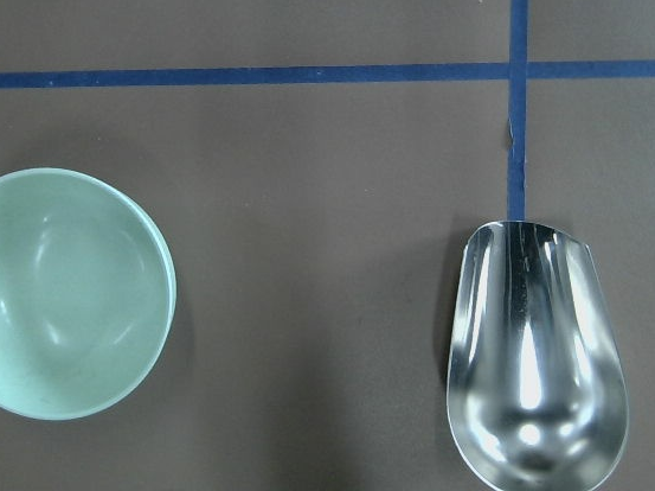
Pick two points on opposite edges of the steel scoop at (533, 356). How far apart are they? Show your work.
Real size ≈ 9.5 cm
Edge pixels: (449, 356), (618, 356)
Size in pixels = 618 − 449 = 169 px
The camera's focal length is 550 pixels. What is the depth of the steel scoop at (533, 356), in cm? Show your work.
Depth = focal length × real size ÷ size in pixels = 550 × 9.5 ÷ 169 = 30.9 cm
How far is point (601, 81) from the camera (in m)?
0.322
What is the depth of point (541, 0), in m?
0.323
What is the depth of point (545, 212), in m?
0.327
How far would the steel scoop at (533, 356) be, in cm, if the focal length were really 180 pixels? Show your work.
Depth = focal length × real size ÷ size in pixels = 180 × 9.5 ÷ 169 = 10.1 cm
